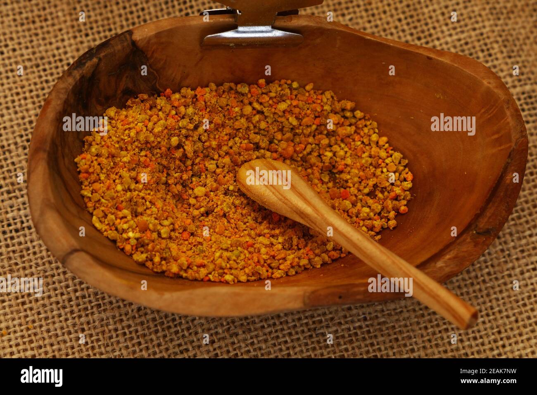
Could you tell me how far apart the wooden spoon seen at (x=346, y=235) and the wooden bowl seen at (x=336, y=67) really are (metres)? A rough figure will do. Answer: about 0.06m
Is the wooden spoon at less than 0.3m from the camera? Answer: yes
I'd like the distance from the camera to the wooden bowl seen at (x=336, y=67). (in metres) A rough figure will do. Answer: about 0.27m
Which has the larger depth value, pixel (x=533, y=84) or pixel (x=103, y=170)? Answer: pixel (x=533, y=84)
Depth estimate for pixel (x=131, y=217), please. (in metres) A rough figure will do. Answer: about 0.25m
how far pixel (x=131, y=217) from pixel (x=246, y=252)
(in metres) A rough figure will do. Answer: about 0.04m
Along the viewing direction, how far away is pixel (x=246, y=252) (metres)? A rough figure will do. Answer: about 0.25m
